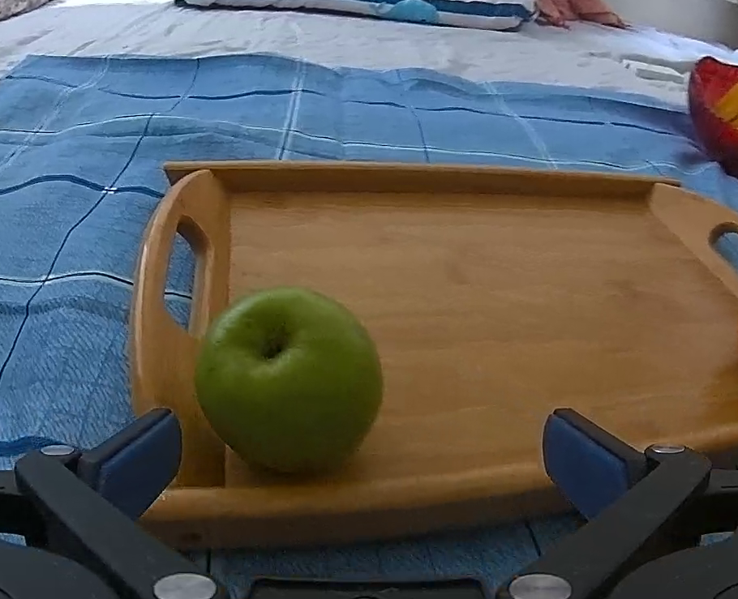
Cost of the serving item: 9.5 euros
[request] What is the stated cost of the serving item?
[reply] 9.5 euros
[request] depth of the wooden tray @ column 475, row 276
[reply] 31.6 centimetres
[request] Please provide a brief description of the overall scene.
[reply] A green apple rests near the left end of a wooden tray, which sits on a blue cloth patterned with dark and white lines. The two jaws of a gripper are visible in the foreground. White fabric and a blue and white striped item appear in the background, with a red and yellow object at the right edge.
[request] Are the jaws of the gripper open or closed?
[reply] Open
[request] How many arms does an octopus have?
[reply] Eight arms
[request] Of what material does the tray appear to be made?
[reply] Wood
